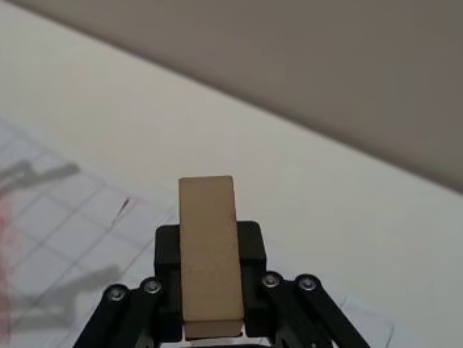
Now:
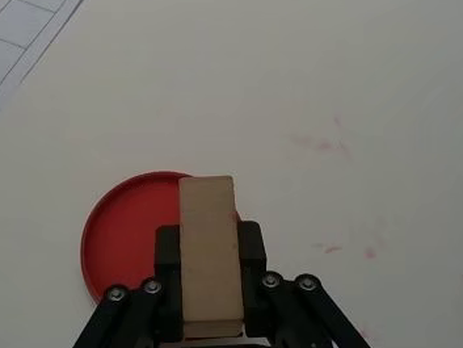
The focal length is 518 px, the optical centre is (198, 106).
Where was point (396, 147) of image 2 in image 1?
out of view
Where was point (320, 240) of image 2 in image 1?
out of view
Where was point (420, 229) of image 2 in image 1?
out of view
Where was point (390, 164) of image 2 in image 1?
out of view
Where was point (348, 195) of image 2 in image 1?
out of view
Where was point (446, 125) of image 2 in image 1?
out of view
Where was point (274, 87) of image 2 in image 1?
out of view
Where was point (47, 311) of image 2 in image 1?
out of view
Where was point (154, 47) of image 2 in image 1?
out of view
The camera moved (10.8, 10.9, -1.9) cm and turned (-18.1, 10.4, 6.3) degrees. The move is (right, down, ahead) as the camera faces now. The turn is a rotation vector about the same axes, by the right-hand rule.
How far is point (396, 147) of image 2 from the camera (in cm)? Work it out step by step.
In image 1: out of view, so can't triangulate
Depth by eye ≈ 25.1 cm
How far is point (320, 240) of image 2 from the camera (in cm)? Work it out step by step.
In image 1: out of view, so can't triangulate
Depth by eye ≈ 21.8 cm
